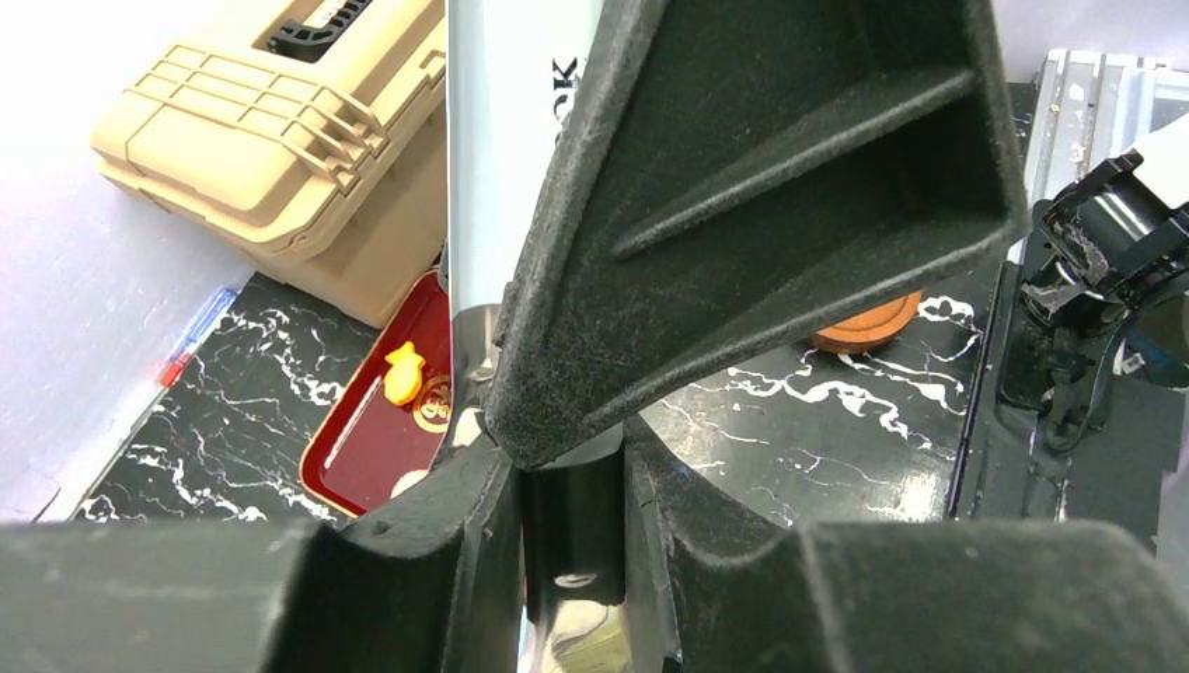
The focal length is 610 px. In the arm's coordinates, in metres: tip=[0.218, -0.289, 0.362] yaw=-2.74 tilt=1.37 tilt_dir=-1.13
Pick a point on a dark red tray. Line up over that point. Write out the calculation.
Dark red tray: pixel (377, 438)
Where the gripper would land: (659, 584)
Offset right in the picture ≈ -0.246 m
Offset up in the picture ≈ 0.127 m
Picture right, in the arm's axes = (cos(yaw), sin(yaw)) = (cos(-2.74), sin(-2.74)) = (-0.920, -0.391)
Picture up, in the arm's axes = (-sin(yaw), cos(yaw)) = (0.391, -0.920)
Move = offset right · picture right + offset up · picture up = -0.246 · (-0.920, -0.391) + 0.127 · (0.391, -0.920) = (0.276, -0.021) m
Target = tip + move = (0.218, -0.289) + (0.276, -0.021) = (0.494, -0.310) m
Length of the move = √(0.276² + (-0.021)²) = 0.277 m
Already lined up (within 0.02 m)? 0.277 ≥ 0.02, so no
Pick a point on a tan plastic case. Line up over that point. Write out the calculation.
Tan plastic case: pixel (258, 139)
Where the gripper would land: (659, 584)
Offset right in the picture ≈ -0.257 m
Offset up in the picture ≈ 0.277 m
Picture right, in the arm's axes = (cos(yaw), sin(yaw)) = (cos(-2.74), sin(-2.74)) = (-0.920, -0.391)
Picture up, in the arm's axes = (-sin(yaw), cos(yaw)) = (0.391, -0.920)
Move = offset right · picture right + offset up · picture up = -0.257 · (-0.920, -0.391) + 0.277 · (0.391, -0.920) = (0.345, -0.154) m
Target = tip + move = (0.218, -0.289) + (0.345, -0.154) = (0.563, -0.443) m
Length of the move = √(0.345² + (-0.154)²) = 0.378 m
Already lined up (within 0.02 m)? 0.378 ≥ 0.02, so no
